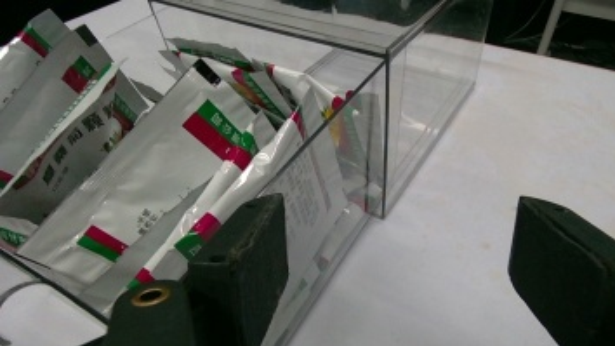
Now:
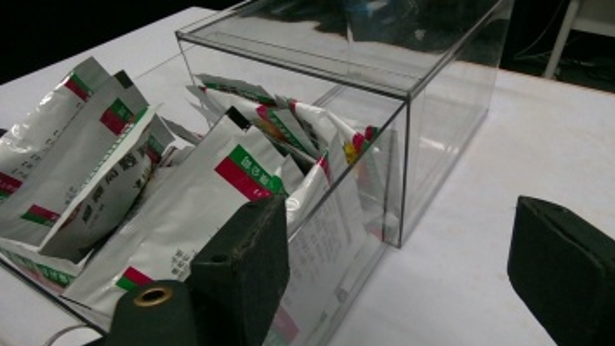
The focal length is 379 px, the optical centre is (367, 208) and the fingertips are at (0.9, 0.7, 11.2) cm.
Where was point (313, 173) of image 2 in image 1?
[285, 127]
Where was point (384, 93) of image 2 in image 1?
[363, 51]
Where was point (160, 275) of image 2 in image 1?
[126, 235]
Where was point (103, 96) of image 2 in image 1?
[64, 53]
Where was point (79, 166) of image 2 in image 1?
[39, 125]
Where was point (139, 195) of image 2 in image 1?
[105, 156]
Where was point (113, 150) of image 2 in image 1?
[74, 106]
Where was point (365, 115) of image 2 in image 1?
[347, 81]
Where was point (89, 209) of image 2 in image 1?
[51, 171]
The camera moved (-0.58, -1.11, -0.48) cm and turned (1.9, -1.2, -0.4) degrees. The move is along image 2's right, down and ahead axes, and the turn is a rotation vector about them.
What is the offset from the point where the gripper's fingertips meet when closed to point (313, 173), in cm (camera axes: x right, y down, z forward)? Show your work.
Same point in image 1: (285, 127)
Lens distortion: small
With the camera's turn undone = (285, 127) rotated by (-1.9, 1.2, 0.4) degrees = (294, 140)
Parallax in y = 140 − 173 = -33 px
Pixels from centre = 140 − 208 = -68 px
Depth = (focal length × move down − pixels from centre × move ahead) ÷ parallax = (379 × (-1.11) − (-68) × (-0.48)) ÷ (-33) = (-420.69 − 32.64) ÷ (-33) = -453.33 ÷ (-33) = 13.7 cm
Right of the camera = (x − centre x) × depth ÷ focal length = (313 − 367) × 13.7 ÷ 379 = -2.0 cm
Down from the camera = (y − centre y) × depth ÷ focal length = (173 − 208) × 13.7 ÷ 379 = -1.3 cm
From the fingertips = (right, down, depth) − fingertips = (-2.0, -1.3, 13.7) − (0.9, 0.7, 11.2) = (-2.9, -2.0, 2.5) cm
Would closing now pinch that exact spot? no
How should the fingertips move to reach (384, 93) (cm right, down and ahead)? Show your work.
Same point in image 1: (363, 51)
Lens distortion: small
With the camera's turn undone = (363, 51) rotated by (-1.9, 1.2, 0.4) degrees = (372, 66)
Parallax in y = 66 − 93 = -27 px
Pixels from centre = 66 − 208 = -142 px
Depth = (focal length × move down − pixels from centre × move ahead) ÷ parallax = (379 × (-1.11) − (-142) × (-0.48)) ÷ (-27) = (-420.69 − 68.16) ÷ (-27) = -488.85 ÷ (-27) = 18.1 cm
Right of the camera = (x − centre x) × depth ÷ focal length = (384 − 367) × 18.1 ÷ 379 = 0.8 cm
Down from the camera = (y − centre y) × depth ÷ focal length = (93 − 208) × 18.1 ÷ 379 = -5.5 cm
From the fingertips = (right, down, depth) − fingertips = (0.8, -5.5, 18.1) − (0.9, 0.7, 11.2) = (-0.1, -6.2, 6.9) cm
Would closing now pinch that exact spot? no
